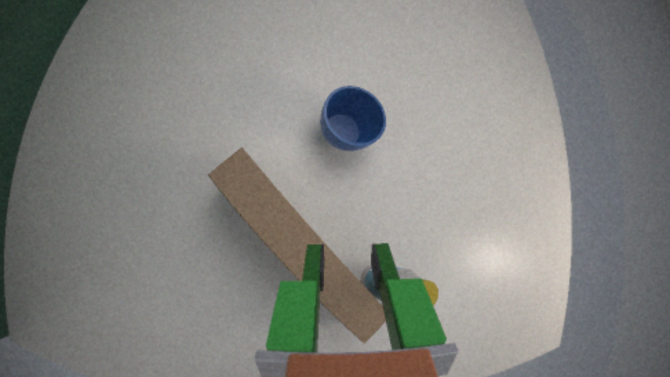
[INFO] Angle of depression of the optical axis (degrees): 71°
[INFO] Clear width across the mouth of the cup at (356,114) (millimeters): 73 mm
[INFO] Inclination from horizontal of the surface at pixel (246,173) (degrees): 0°
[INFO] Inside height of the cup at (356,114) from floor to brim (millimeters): 53 mm
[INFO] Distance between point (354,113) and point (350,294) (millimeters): 237 mm
